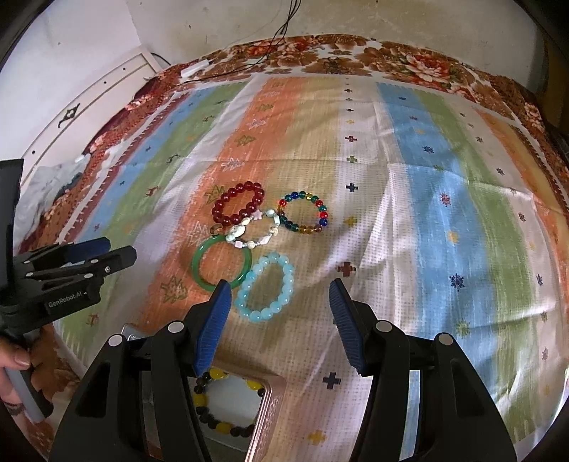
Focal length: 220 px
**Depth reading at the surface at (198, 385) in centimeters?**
16.6 cm

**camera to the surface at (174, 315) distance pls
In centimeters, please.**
21.7 cm

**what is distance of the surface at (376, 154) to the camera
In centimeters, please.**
30.7 cm

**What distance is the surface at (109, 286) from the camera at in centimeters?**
24.2 cm

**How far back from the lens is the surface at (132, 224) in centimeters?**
30.3 cm

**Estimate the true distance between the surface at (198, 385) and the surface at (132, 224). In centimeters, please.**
27.4 cm

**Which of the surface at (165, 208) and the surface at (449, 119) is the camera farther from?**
the surface at (449, 119)

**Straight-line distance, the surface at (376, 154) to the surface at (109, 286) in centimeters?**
45.9 cm

